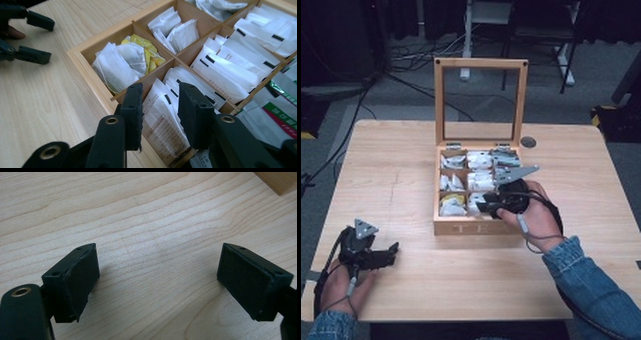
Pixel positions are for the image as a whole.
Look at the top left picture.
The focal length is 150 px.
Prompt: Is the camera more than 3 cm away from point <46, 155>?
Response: Yes.

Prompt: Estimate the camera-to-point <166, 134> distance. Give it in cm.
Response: 13.6 cm.

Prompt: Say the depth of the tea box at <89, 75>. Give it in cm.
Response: 14.0 cm.

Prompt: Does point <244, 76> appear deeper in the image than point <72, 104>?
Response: No.

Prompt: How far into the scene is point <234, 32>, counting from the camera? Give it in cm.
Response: 15.3 cm.

